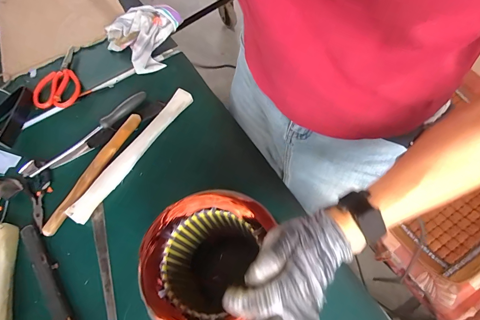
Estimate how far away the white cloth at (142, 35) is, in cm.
63.0
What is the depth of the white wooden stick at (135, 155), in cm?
51.2
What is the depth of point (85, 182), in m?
0.49
